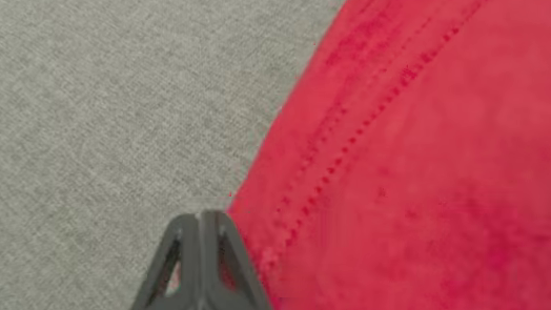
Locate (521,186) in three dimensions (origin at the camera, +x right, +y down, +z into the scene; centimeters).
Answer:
(4.0, 0.5, 9.4)

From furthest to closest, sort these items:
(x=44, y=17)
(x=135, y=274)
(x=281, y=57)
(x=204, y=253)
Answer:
(x=44, y=17)
(x=281, y=57)
(x=135, y=274)
(x=204, y=253)

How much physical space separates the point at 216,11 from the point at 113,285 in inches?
4.22

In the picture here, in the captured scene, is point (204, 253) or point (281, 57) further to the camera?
point (281, 57)

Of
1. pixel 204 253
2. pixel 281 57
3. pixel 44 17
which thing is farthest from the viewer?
pixel 44 17

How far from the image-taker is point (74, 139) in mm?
164

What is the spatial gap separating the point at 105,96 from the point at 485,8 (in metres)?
0.116

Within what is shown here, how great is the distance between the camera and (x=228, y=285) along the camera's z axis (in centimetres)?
8.4

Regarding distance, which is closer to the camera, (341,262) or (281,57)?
(341,262)

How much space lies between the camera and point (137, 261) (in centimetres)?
13.6

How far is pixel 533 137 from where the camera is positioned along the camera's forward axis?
97mm

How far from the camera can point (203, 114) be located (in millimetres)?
163

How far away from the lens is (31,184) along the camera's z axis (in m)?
0.156

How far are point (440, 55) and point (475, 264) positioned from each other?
41mm

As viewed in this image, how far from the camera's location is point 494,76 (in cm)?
10.4

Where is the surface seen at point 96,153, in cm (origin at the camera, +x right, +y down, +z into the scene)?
(-5.6, 0.0, 15.9)

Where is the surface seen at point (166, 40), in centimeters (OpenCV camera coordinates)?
(-3.9, -4.1, 18.6)

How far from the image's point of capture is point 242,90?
0.167m

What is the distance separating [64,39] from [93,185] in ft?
0.241

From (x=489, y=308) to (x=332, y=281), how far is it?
0.082ft

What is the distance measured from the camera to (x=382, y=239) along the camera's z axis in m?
0.096

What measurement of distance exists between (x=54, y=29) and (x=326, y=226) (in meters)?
0.154

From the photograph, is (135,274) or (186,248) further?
(135,274)
